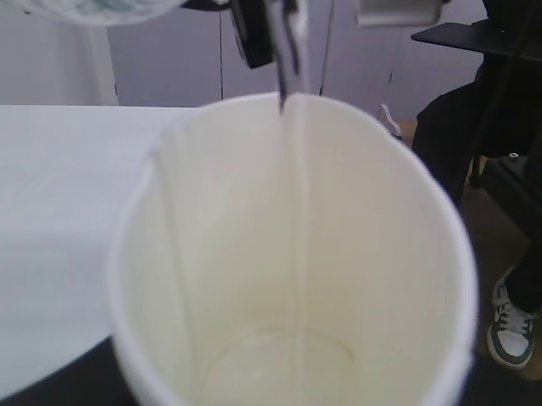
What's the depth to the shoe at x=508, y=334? Around 100.0 cm.
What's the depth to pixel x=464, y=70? Around 190.7 cm.
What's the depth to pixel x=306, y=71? Around 169.6 cm.
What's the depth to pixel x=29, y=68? Around 91.7 cm.
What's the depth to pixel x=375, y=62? Around 177.1 cm.
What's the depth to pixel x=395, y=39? Around 172.9 cm.
